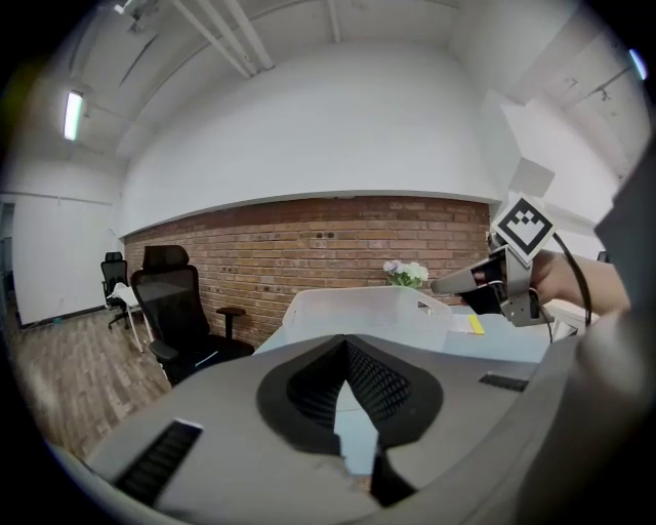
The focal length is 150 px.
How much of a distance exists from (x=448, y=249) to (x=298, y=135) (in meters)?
1.142

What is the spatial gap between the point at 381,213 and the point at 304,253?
1.713 ft

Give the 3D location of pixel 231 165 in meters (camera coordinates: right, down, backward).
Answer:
(-0.739, -0.646, -0.857)

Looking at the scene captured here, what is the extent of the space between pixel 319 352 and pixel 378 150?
0.940 meters

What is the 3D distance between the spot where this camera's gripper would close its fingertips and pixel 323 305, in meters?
0.383

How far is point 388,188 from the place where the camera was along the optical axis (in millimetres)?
730

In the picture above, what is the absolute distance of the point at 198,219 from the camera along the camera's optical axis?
42.40 inches

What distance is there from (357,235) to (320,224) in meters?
0.234

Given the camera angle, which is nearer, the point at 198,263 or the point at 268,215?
the point at 268,215

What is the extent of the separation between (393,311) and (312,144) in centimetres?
95.2

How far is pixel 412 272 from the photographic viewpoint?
70.1cm

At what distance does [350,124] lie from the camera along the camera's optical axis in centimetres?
73.5

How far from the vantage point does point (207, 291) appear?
1.088 metres

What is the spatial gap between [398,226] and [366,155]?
435mm

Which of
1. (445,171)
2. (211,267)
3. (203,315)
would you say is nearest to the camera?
(445,171)

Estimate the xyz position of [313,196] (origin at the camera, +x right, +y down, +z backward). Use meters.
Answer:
(-0.137, -0.354, -0.842)

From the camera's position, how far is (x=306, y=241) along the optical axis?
938mm

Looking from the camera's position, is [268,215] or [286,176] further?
[268,215]

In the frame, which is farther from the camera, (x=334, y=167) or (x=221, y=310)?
(x=221, y=310)

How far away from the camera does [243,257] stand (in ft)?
3.323

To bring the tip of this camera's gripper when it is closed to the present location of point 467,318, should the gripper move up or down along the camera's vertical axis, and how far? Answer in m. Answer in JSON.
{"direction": "down", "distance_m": 0.249}

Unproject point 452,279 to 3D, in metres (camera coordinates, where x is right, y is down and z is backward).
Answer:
(0.165, 0.031, -0.191)

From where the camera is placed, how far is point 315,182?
0.782 metres

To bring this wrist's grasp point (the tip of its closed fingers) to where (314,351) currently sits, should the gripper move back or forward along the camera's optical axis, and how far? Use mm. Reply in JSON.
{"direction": "back", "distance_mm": 30}

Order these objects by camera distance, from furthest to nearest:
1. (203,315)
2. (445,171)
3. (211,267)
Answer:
1. (211,267)
2. (203,315)
3. (445,171)

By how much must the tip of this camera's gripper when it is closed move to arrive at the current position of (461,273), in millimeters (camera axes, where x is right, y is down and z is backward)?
(163, -32, -68)

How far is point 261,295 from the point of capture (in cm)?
100.3
